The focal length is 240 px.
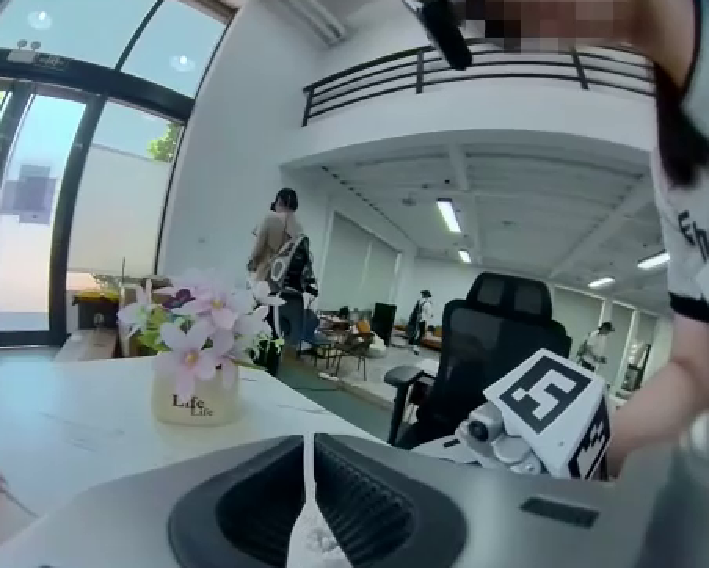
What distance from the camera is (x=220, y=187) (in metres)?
2.26

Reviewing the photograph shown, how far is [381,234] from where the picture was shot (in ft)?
16.70

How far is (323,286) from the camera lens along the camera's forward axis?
159.63 inches

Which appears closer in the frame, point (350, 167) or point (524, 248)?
point (350, 167)

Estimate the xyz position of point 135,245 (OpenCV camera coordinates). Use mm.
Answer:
(-2138, -479, 1763)

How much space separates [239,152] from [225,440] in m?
2.98

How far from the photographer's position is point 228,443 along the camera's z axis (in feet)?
0.68

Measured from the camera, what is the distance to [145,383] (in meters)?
0.26

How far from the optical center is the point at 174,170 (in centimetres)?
194.5

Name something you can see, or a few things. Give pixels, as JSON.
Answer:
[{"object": "lid", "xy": [319, 549]}]

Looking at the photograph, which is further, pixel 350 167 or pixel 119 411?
pixel 350 167

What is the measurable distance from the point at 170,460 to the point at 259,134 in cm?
326.4

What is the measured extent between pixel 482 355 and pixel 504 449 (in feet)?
3.04

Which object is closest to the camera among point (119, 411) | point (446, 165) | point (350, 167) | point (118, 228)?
point (119, 411)

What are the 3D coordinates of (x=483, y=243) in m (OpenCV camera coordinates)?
(2.740, -0.889, 4.895)

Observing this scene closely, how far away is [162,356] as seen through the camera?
162 mm

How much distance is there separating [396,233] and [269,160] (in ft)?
11.52

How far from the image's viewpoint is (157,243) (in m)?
1.95
